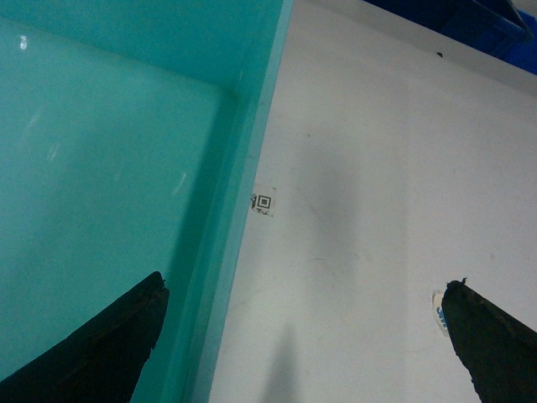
### Is the gripper to the left of the small code sticker at [263, 203] in the image?
No

### How far should I advance the hand so its fingertips are level with the small code sticker at [263, 203]?
In the pointing direction, the distance still to close between the jaws and the small code sticker at [263, 203] is 103 mm.

